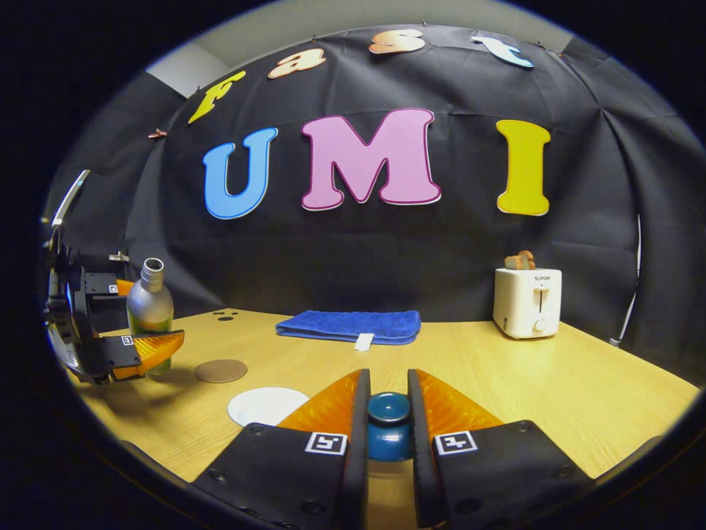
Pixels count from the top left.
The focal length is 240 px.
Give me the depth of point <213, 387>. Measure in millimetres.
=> 266
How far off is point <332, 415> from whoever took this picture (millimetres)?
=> 81
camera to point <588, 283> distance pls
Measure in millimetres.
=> 411
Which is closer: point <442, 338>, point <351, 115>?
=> point <442, 338>
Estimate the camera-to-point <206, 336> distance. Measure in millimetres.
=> 530
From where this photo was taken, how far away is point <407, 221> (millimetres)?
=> 615
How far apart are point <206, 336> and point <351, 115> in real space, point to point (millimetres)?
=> 825
